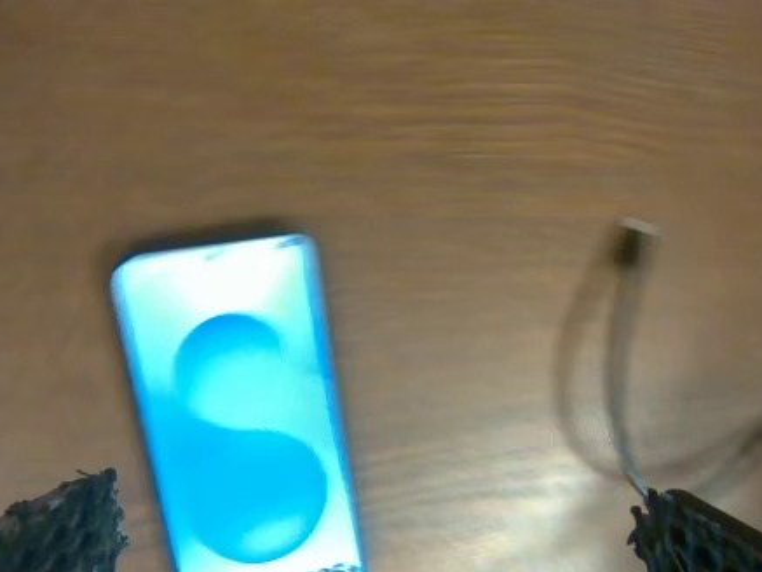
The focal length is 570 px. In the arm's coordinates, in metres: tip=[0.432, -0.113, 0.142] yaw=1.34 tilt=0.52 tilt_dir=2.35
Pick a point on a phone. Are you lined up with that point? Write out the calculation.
Phone: at (218, 302)
Spot straight below the gripper: (287, 391)
Offset right in the picture ~ -0.027 m
Offset up in the picture ~ 0.035 m
Picture right, in the arm's axes = (cos(yaw), sin(yaw)) = (cos(1.34), sin(1.34)) = (0.229, 0.973)
Picture up, in the arm's axes = (-sin(yaw), cos(yaw)) = (-0.973, 0.229)
Move = offset right * picture right + offset up * picture up = -0.027 * (0.229, 0.973) + 0.035 * (-0.973, 0.229) = (-0.040, -0.018) m
Target = tip + move = (0.432, -0.113) + (-0.040, -0.018) = (0.392, -0.131) m
Distance to move = sqrt((-0.040)**2 + (-0.018)**2) = 0.044 m
Lined up (within 0.02 m)? 0.044 >= 0.02, so no
